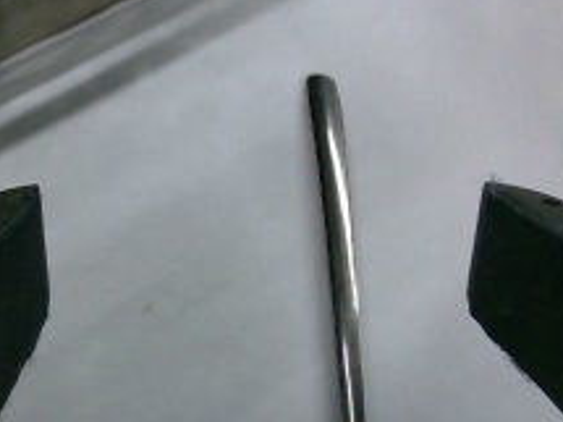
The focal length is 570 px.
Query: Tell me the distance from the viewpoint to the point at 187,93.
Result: 164 mm.
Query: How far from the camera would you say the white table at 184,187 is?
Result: 158 mm.
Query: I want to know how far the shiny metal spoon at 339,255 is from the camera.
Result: 161 mm.
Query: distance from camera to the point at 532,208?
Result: 89 mm.
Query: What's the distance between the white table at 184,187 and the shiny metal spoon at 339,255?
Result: 47 mm.
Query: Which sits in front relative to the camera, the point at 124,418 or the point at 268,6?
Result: The point at 124,418.
